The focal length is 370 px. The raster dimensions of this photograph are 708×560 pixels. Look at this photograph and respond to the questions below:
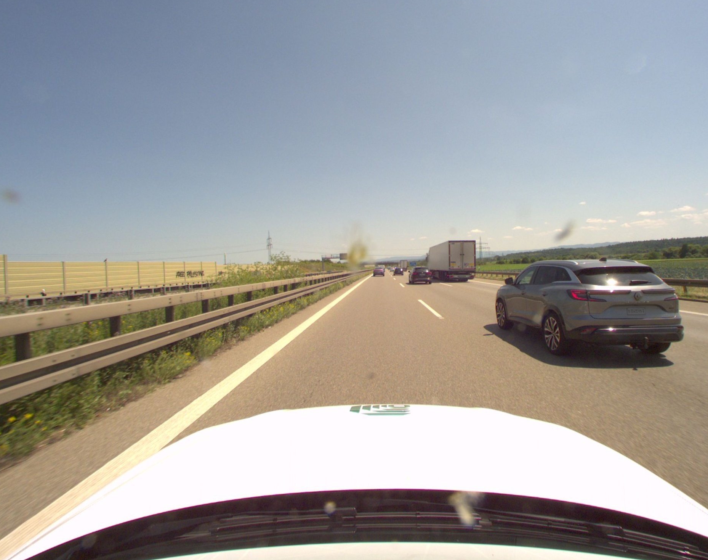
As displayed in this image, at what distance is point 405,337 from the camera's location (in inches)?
316

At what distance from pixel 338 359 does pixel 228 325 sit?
3.11m

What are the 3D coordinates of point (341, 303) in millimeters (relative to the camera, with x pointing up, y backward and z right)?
(-997, -16504, -482)

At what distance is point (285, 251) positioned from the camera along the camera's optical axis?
16.4m

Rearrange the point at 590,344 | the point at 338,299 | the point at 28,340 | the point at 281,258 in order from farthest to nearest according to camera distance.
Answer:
the point at 338,299 > the point at 281,258 > the point at 590,344 > the point at 28,340

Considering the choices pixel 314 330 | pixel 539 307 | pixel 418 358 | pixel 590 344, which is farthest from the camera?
pixel 314 330

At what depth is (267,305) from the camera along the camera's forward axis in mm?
10819

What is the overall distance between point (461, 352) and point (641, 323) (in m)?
2.82

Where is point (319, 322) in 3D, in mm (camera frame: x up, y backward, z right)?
(-1181, -10729, -949)

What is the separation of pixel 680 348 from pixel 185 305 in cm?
818

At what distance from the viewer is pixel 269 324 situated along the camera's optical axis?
10.0 metres

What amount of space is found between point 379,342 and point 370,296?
12.7 meters

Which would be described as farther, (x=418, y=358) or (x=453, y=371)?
(x=418, y=358)

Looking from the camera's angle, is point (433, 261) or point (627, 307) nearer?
point (627, 307)

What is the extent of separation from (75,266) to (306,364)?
38.7m

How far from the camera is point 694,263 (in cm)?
445

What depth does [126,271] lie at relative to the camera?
42504mm

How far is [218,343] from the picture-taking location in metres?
7.06

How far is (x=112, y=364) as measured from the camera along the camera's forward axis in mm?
4642

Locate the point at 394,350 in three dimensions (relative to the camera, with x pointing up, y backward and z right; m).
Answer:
(-1.27, -6.86, 0.77)

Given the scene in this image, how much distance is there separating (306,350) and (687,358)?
568 cm

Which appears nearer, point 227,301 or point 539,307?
point 539,307

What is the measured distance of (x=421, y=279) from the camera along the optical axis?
101 ft
